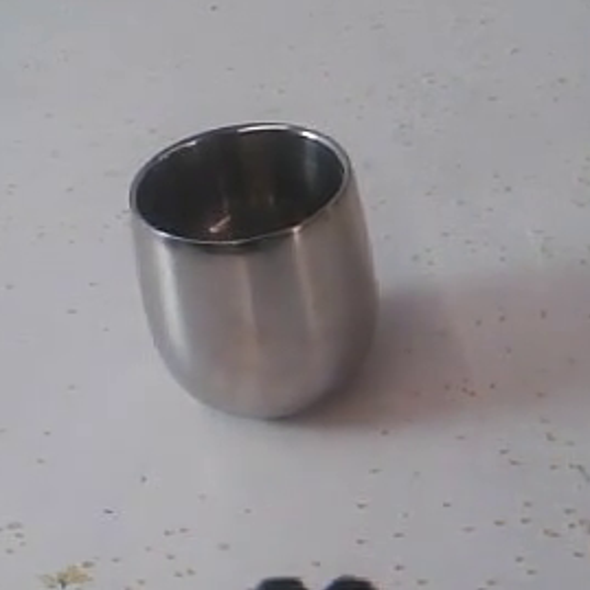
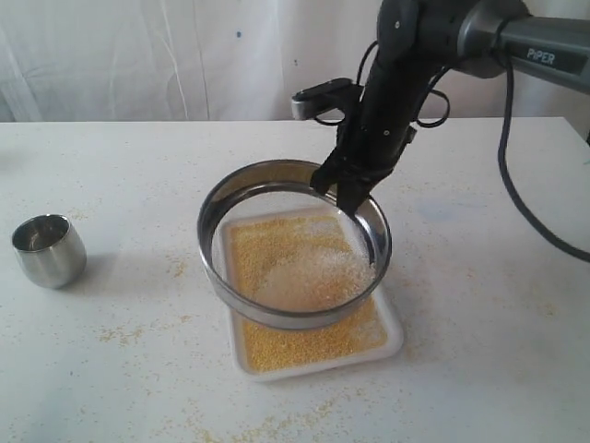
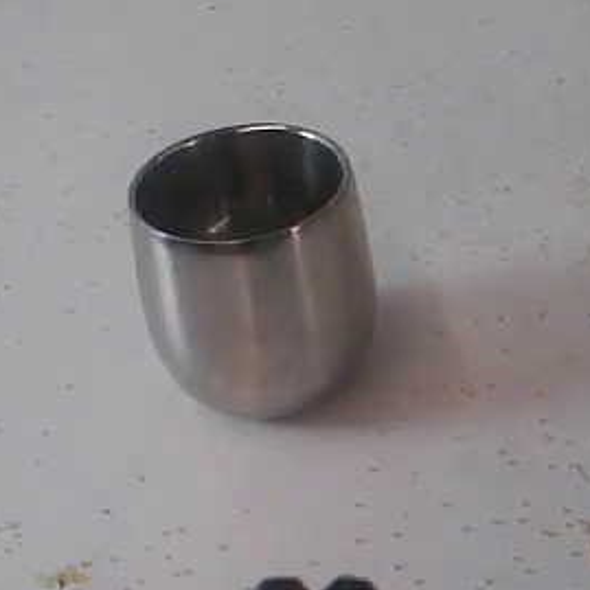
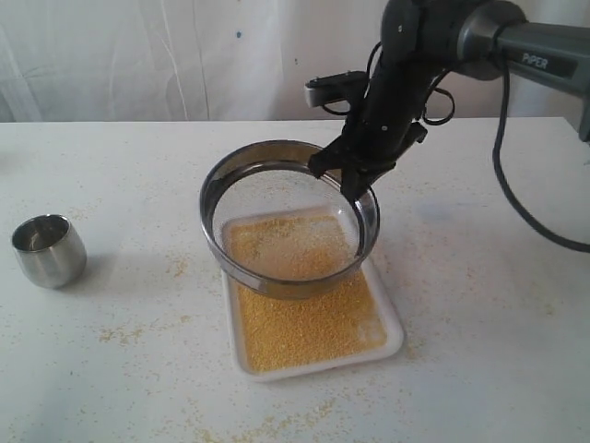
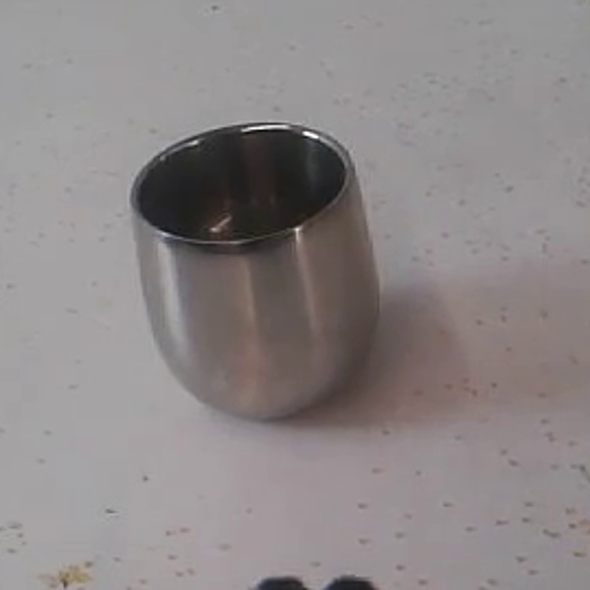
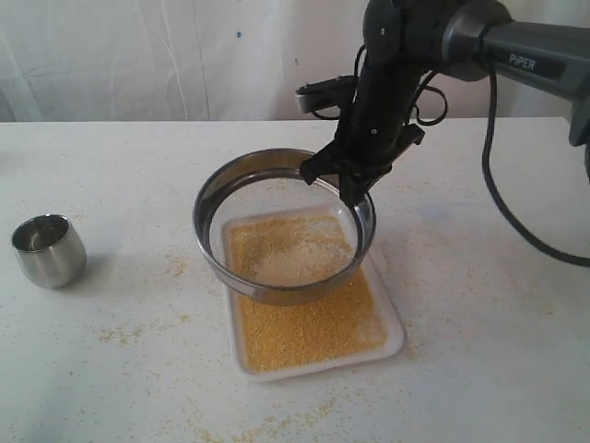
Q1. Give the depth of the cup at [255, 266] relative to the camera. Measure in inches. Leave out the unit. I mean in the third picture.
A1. 12

